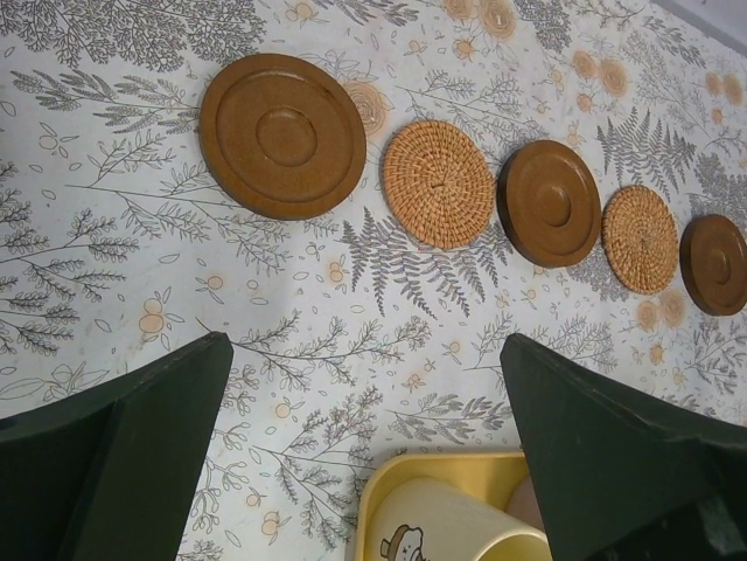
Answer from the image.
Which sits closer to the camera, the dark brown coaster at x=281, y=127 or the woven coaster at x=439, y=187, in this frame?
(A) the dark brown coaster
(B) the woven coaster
(A)
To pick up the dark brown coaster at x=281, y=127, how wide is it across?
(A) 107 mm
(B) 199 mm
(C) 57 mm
(A)
